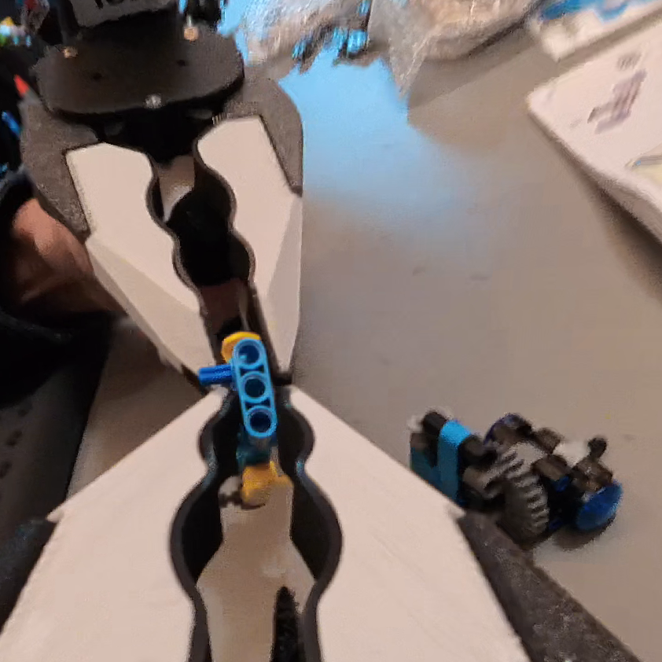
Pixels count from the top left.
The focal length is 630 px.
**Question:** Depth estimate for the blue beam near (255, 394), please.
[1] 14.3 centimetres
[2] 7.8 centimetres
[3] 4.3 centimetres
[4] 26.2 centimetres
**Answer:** 1

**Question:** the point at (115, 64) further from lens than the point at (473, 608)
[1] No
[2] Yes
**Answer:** 2

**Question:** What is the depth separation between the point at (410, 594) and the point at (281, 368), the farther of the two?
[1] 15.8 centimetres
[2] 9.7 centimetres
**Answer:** 2

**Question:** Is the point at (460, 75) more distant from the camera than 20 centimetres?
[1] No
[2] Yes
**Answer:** 2

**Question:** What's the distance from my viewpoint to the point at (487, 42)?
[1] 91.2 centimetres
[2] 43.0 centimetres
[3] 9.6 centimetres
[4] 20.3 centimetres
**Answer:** 2

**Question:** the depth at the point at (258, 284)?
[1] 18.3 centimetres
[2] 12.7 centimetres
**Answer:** 1

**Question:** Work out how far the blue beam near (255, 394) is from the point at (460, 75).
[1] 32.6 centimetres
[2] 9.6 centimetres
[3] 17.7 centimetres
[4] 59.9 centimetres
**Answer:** 1

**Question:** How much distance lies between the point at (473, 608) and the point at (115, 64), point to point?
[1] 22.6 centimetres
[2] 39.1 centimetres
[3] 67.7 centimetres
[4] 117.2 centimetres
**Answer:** 1

